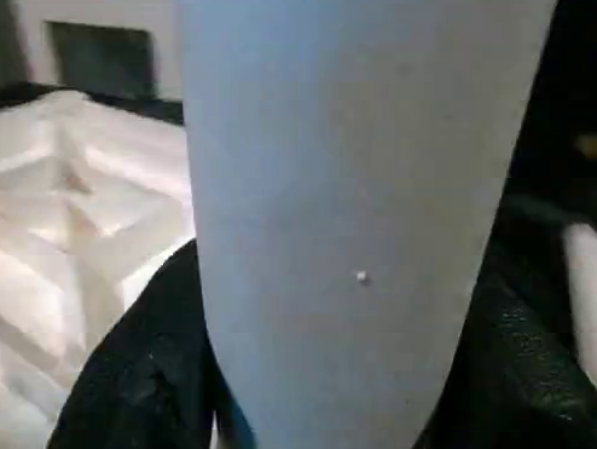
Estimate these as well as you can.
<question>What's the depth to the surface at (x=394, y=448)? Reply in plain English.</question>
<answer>The surface at (x=394, y=448) has a depth from the camera of 2.8 inches.</answer>
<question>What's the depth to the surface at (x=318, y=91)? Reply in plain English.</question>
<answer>The surface at (x=318, y=91) has a depth from the camera of 1.9 inches.</answer>
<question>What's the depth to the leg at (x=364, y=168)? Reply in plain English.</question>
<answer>The leg at (x=364, y=168) has a depth from the camera of 2.0 inches.</answer>
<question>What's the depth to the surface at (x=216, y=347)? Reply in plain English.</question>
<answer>The surface at (x=216, y=347) has a depth from the camera of 2.7 inches.</answer>
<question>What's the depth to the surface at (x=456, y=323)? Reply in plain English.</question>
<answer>The surface at (x=456, y=323) has a depth from the camera of 2.7 inches.</answer>
